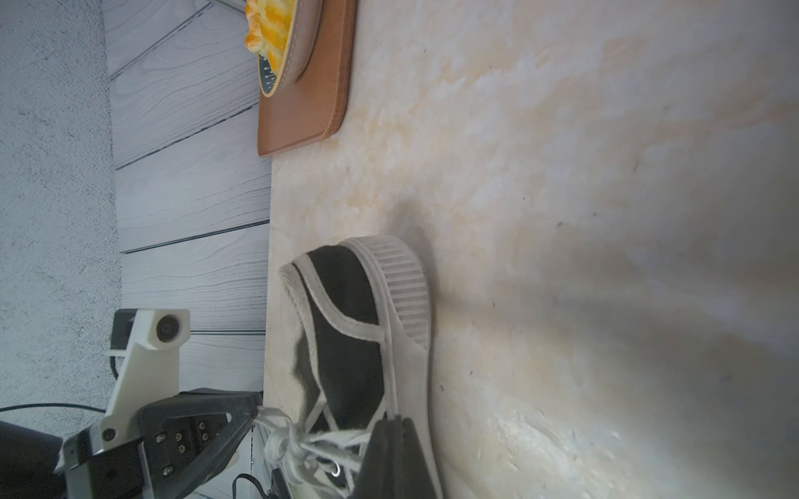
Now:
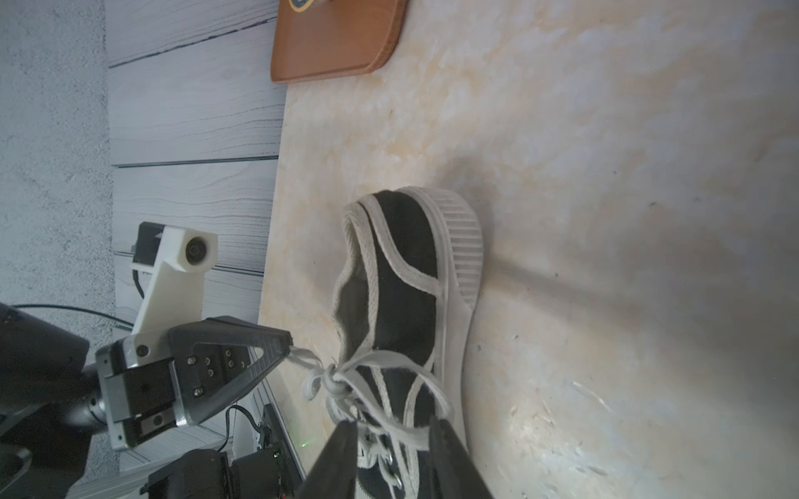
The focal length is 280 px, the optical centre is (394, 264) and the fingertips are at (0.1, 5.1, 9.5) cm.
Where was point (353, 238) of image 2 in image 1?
[290, 297]
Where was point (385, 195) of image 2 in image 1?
[320, 251]
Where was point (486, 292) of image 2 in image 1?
[439, 329]
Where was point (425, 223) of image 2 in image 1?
[360, 272]
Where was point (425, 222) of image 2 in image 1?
[361, 271]
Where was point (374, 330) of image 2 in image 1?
[320, 384]
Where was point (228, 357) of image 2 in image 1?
[202, 430]
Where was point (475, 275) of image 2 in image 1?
[421, 314]
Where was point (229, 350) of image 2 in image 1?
[203, 422]
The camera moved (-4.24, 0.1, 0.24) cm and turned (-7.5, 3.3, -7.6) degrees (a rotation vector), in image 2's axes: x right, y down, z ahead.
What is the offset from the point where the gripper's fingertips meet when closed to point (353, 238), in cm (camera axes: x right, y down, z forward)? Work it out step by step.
Match in image 1: (290, 297)
Lens distortion: small
Without the rotation = (290, 297) rotated by (7.5, -3.3, 7.6) degrees = (271, 245)
Disparity in x = 271 - 353 = -82 px
Pixels from centre = 271 - 394 = -123 px
Depth = (focal length × move right - pixels from centre × move ahead) / disparity = (280 × (-4.24) - (-123) × 0.24) / (-82) = (-1187.2 - (-29.52)) / (-82) = -1157.68 / (-82) = 14.1 cm
Right of the camera = (x - centre x) × depth / focal length = (353 - 394) × 14.1 / 280 = -2.1 cm
Down from the camera = (y - centre y) × depth / focal length = (238 - 264) × 14.1 / 280 = -1.3 cm
From the fingertips = (right, down, depth) - fingertips = (-2.1, -1.3, 14.1) - (0.1, 5.1, 9.5) = (-2.2, -6.4, 4.6) cm
Is that point where the fingertips would close? no
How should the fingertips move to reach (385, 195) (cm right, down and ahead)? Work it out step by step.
Match in image 1: (320, 251)
Lens distortion: small
Without the rotation = (320, 251) rotated by (7.5, -3.3, 7.6) degrees = (306, 202)
Disparity in x = 306 - 385 = -79 px
Pixels from centre = 306 - 394 = -88 px
Depth = (focal length × move right - pixels from centre × move ahead) / disparity = (280 × (-4.24) - (-88) × 0.24) / (-79) = (-1187.2 - (-21.12)) / (-79) = -1166.08 / (-79) = 14.8 cm
Right of the camera ≈ -0.5 cm
Down from the camera ≈ -3.4 cm
From the fingertips = (right, down, depth) - fingertips = (-0.5, -3.4, 14.8) - (0.1, 5.1, 9.5) = (-0.6, -8.5, 5.3) cm
Is that point where the fingertips would close? no
